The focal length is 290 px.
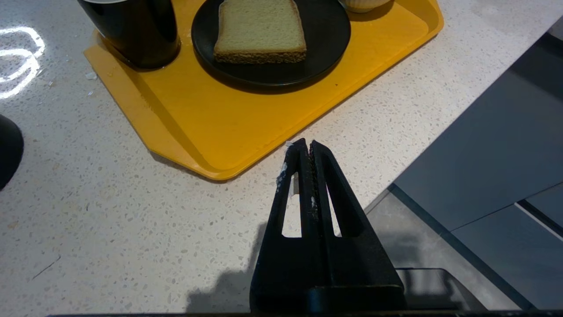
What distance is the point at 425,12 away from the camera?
1.286 feet

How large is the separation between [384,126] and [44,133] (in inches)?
14.79

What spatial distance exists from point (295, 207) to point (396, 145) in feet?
0.431

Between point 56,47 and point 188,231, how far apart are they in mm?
318

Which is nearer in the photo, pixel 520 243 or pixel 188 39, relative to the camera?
pixel 188 39

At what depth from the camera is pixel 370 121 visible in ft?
1.048

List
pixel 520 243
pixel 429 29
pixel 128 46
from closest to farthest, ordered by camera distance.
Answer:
pixel 128 46
pixel 429 29
pixel 520 243

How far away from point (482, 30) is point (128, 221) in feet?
1.647

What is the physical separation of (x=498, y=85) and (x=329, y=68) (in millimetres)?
451

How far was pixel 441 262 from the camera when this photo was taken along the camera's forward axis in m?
1.055

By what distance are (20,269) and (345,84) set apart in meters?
0.368

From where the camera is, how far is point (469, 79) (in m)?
0.350

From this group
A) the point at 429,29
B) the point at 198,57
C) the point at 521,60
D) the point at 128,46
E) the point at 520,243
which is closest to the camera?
the point at 128,46

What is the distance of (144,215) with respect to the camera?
26.7 centimetres

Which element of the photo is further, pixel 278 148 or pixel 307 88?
pixel 307 88

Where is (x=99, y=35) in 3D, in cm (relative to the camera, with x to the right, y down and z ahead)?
(-22.0, -15.1, 34.0)

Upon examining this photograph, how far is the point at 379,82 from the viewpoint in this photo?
0.346 metres

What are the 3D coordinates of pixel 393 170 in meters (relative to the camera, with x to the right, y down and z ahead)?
(0.115, 0.010, 0.292)

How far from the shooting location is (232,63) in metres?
0.336

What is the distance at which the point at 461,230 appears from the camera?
955 mm

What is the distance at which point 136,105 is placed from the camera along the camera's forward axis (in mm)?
291

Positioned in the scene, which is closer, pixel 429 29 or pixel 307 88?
pixel 307 88

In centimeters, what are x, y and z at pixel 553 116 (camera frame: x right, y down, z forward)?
(51.0, -8.3, 52.7)
